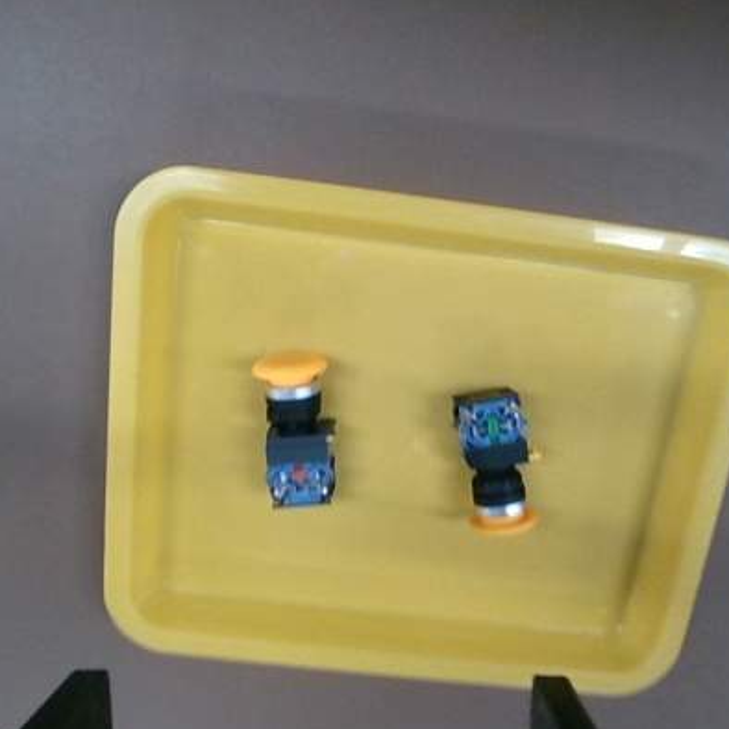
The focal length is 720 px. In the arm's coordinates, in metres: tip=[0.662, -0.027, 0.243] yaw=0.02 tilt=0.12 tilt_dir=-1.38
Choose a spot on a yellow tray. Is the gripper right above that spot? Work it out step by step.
Yellow tray: at (622, 330)
Where the gripper would land: (341, 432)
Gap right in the picture ~ 0.157 m
Gap up in the picture ~ 0.056 m
Picture right, in the arm's axes = (cos(yaw), sin(yaw)) = (cos(0.02), sin(0.02)) = (1.000, 0.020)
Picture up, in the arm's axes = (-sin(yaw), cos(yaw)) = (-0.020, 1.000)
Move = gap right * picture right + gap up * picture up = 0.157 * (1.000, 0.020) + 0.056 * (-0.020, 1.000) = (0.156, 0.059) m
Goal = tip + move = (0.662, -0.027) + (0.156, 0.059) = (0.818, 0.032) m
Length of the move = sqrt(0.156**2 + 0.059**2) = 0.167 m
Lined up (within 0.02 m)? 0.167 >= 0.02, so no
